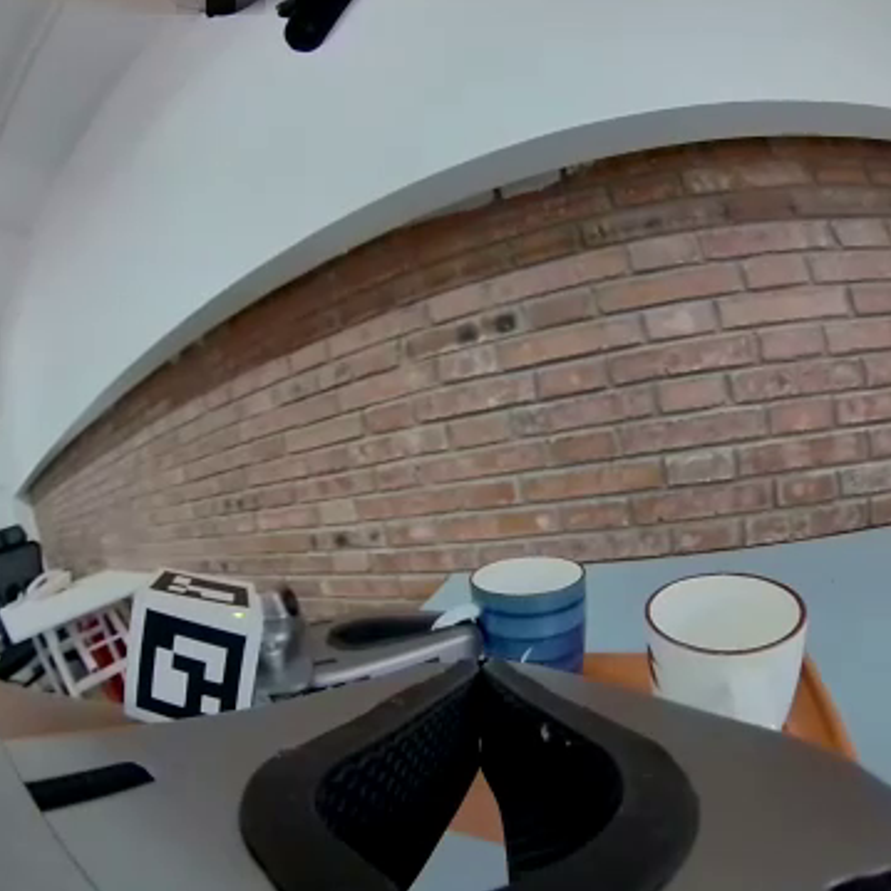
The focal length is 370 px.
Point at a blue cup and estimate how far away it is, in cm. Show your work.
Position in the image: (527, 601)
Edge pixels: (480, 614), (584, 614)
Apparent size = 584 - 480 = 104 px
Actual size ≈ 6.5 cm
Depth = focal length * actual size / apparent size = 370 * 6.5 / 104 = 23.1 cm
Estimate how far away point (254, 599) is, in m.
0.180
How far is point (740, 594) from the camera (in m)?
0.175
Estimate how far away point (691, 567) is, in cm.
54.0
